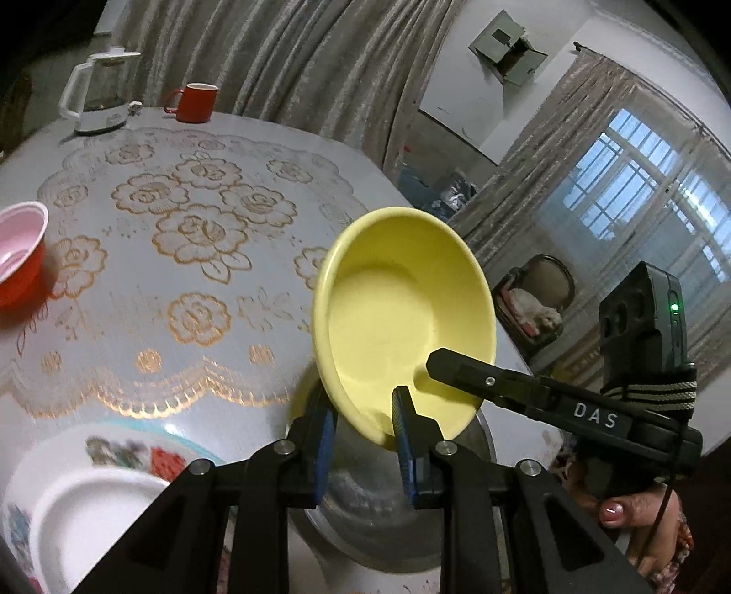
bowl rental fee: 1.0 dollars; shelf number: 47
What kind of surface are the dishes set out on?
They are on a table covered with a pale cloth decorated with gold flowers.

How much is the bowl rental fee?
The bowl rental fee is 1.0 dollars.

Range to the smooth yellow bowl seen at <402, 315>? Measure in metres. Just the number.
0.168

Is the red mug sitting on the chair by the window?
No, the red mug is on the far end of the table.

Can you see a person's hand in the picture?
Yes, part of a hand is visible at the lower right.

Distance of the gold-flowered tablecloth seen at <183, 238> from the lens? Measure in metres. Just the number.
0.246

